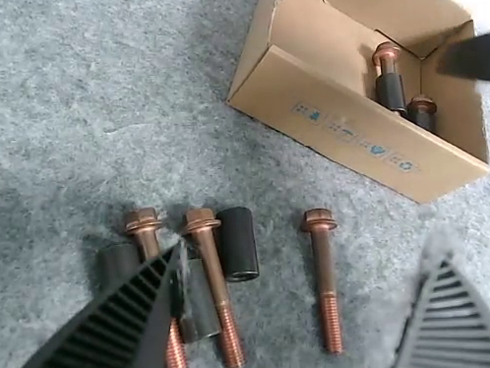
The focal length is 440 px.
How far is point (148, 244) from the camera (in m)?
0.192
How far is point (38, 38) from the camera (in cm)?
22.8
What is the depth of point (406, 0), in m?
0.328
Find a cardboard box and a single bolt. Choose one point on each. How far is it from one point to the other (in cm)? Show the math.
Cardboard box: at (357, 139), depth ≈ 25.4 cm
Single bolt: at (324, 282), depth ≈ 22.6 cm
Offset in the image plane ≈ 8.1 cm
Depth offset = 25.4 - 22.6 = 2.8 cm
Distance = √(offset in the image plane² + depth offset²) = √(8.1² + 2.8²) = 8.6 cm
